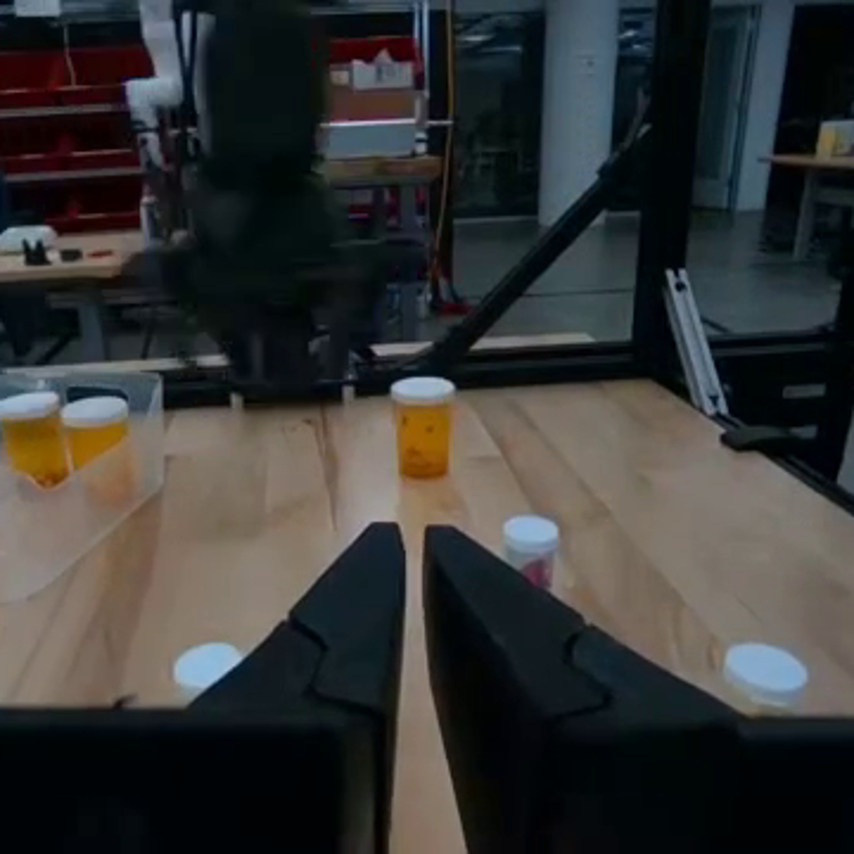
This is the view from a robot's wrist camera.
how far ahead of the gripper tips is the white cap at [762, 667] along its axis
13.3 centimeters in the pointing direction.
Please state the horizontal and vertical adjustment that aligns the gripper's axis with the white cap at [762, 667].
The gripper should go 13.6 centimeters right and 11.7 centimeters down.
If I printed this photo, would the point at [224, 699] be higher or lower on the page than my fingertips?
In the photo, the point at [224, 699] appears lower than the fingertips.
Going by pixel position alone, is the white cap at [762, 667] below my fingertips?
Yes.
